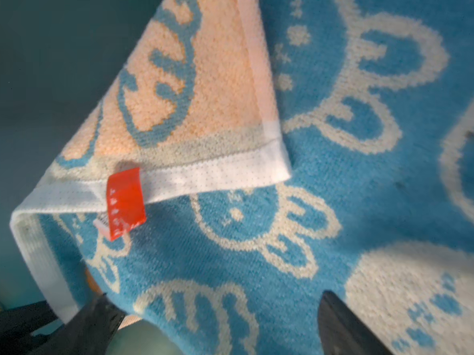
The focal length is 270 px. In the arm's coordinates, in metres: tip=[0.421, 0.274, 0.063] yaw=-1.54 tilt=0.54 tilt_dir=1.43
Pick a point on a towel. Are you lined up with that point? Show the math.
Towel: pixel (425, 39)
Going straight down, the gripper lands at: (243, 251)
Offset right in the image ≈ 0.048 m
Offset up in the image ≈ 0.083 m
Image right, in the arm's axes = (cos(yaw), sin(yaw)) = (cos(-1.54), sin(-1.54)) = (0.031, -1.000)
Image up, in the arm's axes = (-sin(yaw), cos(yaw)) = (1.000, 0.031)
Move = offset right × image right + offset up × image up = 0.048 × (0.031, -1.000) + 0.083 × (1.000, 0.031) = (0.084, -0.045) m
Goal = tip + move = (0.421, 0.274) + (0.084, -0.045) = (0.505, 0.229) m
Distance to move = √(0.084² + (-0.045)²) = 0.095 m
Lined up (within 0.02 m)? 0.095 ≥ 0.02, so no
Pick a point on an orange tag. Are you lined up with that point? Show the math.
Orange tag: pixel (126, 211)
Going straight down, the gripper lands at: (243, 251)
Offset right in the image ≈ -0.041 m
Offset up in the image ≈ 0.021 m
Image right, in the arm's axes = (cos(yaw), sin(yaw)) = (cos(-1.54), sin(-1.54)) = (0.031, -1.000)
Image up, in the arm's axes = (-sin(yaw), cos(yaw)) = (1.000, 0.031)
Move = offset right × image right + offset up × image up = -0.041 × (0.031, -1.000) + 0.021 × (1.000, 0.031) = (0.020, 0.042) m
Goal = tip + move = (0.421, 0.274) + (0.020, 0.042) = (0.441, 0.316) m
Distance to move = √(0.020² + 0.042²) = 0.047 m
Lined up (within 0.02 m)? 0.047 ≥ 0.02, so no
